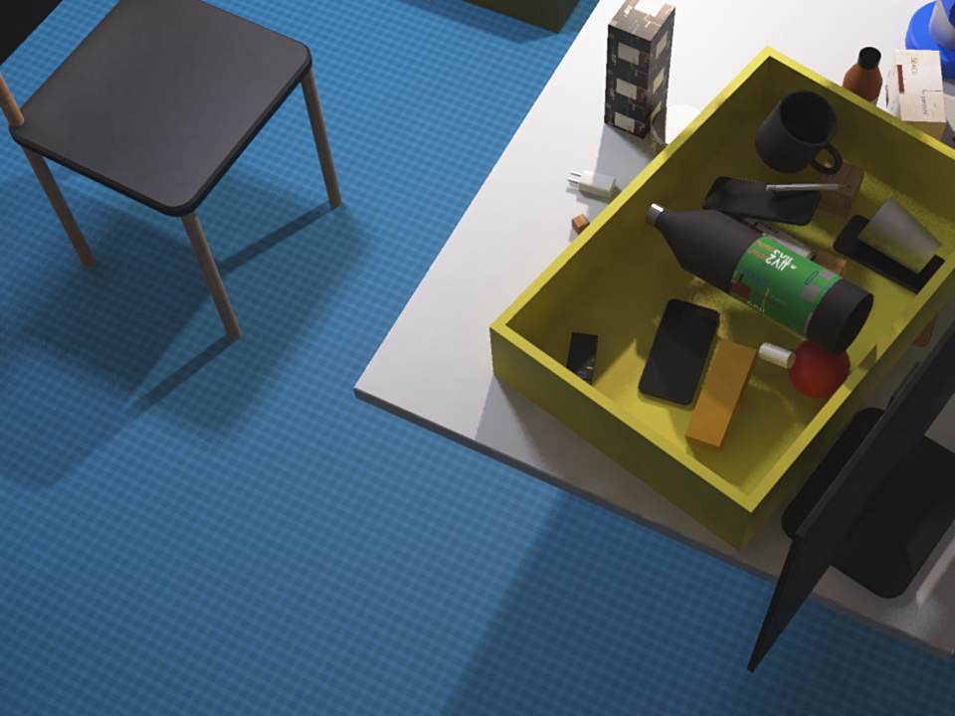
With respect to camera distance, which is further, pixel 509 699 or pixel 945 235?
pixel 509 699

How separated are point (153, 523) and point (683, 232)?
131.8 cm

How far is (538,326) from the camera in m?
1.871

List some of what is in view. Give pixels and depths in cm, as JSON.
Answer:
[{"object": "phone", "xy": [761, 201], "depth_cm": 191.1}, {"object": "monitor", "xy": [894, 515], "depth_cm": 173.5}]

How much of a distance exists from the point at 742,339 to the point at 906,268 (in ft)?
0.822

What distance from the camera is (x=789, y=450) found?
5.463ft

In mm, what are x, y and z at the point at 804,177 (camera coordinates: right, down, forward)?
(466, -257, 2010)

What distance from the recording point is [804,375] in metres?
1.779

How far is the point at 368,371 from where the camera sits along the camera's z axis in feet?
6.199

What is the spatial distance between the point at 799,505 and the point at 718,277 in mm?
304

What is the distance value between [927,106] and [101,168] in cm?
141.7

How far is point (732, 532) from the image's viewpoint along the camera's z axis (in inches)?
67.10

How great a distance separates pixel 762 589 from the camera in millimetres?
2545

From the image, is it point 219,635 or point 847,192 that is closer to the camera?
point 847,192

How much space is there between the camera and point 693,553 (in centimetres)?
258.6

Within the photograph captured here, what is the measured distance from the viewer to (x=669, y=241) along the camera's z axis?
184.4 cm

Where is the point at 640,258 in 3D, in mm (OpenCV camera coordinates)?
(226, -139, 1955)
